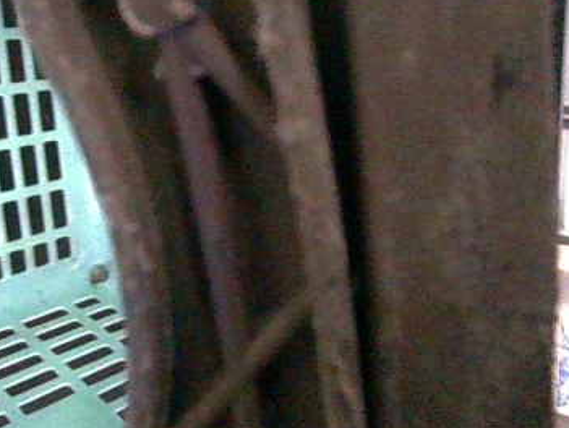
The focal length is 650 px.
- If I'm looking through this camera, how far away is the spot at [93, 247]? Tell me briefly.
- About 32 cm from the camera.
- So how far away from us is the spot at [20, 232] in this picture? Answer in a sentence.
- It's 30 cm away.
- the spot at [4, 72] further from lens than the spot at [198, 385]
- Yep
- Distance of the spot at [62, 240] relative to the spot at [65, 295]? Answer in a sentence.
- That's roughly 3 cm.
- Tell me the distance from the viewpoint to the spot at [62, 240]. Tell me briefly.
- Estimated at 31 cm.
